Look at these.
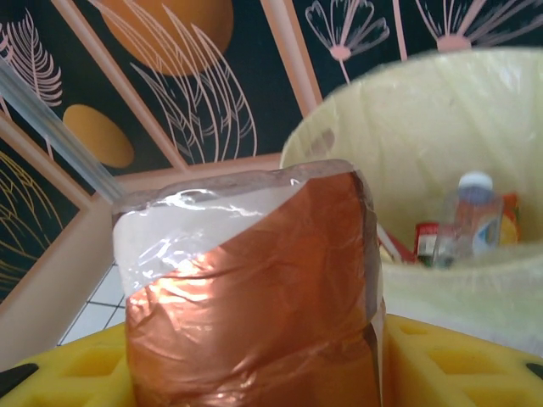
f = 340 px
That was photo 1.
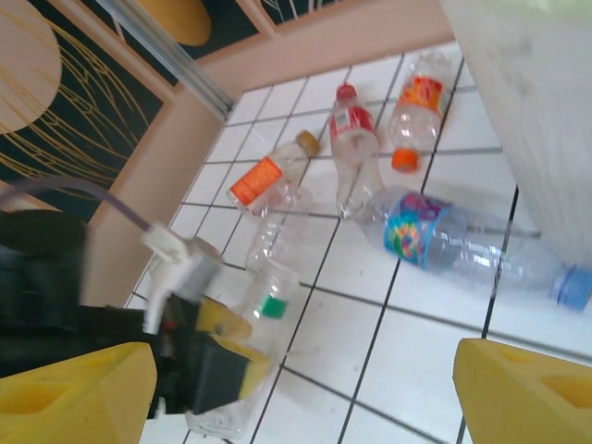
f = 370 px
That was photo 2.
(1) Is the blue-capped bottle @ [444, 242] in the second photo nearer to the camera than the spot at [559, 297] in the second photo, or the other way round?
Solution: The spot at [559, 297] in the second photo
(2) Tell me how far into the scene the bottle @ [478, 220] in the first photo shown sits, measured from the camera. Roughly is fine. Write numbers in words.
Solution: Thirty-five centimetres
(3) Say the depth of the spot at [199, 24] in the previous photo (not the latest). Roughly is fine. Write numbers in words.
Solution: Fifty-one centimetres
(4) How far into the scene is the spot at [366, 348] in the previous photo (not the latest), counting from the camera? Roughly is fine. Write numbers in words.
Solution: Seven centimetres
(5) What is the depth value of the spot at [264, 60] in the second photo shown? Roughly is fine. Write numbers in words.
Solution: Seventy-two centimetres
